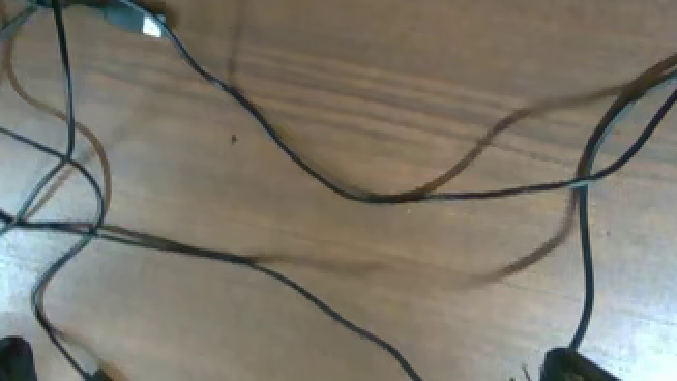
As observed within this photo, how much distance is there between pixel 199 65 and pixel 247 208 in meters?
0.09

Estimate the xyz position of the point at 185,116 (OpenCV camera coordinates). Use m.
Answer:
(-0.092, -0.044, 0.397)

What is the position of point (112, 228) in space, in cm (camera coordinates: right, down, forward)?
(-14.6, 2.4, 42.7)

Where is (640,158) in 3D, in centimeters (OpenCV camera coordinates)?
(15.1, -1.7, 34.7)

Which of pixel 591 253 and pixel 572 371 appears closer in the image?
pixel 572 371

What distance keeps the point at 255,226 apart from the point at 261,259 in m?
0.02

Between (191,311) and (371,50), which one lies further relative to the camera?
(191,311)

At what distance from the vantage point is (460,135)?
36.4cm

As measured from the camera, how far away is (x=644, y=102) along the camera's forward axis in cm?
33.9

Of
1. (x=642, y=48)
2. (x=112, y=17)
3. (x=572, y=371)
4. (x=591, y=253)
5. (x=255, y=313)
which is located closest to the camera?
(x=572, y=371)

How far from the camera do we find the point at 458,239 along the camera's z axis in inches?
14.89

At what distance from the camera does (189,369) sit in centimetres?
44.0

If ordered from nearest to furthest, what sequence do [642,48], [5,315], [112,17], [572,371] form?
[572,371]
[642,48]
[112,17]
[5,315]

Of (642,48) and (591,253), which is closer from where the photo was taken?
(642,48)

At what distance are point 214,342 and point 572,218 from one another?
22.7cm

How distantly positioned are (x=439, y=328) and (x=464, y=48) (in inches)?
6.21

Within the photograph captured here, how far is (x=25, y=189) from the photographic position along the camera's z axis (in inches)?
17.13

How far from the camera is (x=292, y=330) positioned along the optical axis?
1.364ft

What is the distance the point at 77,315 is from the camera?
45.1cm

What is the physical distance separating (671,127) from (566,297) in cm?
10.3

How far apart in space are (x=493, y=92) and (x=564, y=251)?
0.09m

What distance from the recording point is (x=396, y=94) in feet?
1.20

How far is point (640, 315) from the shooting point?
367 millimetres
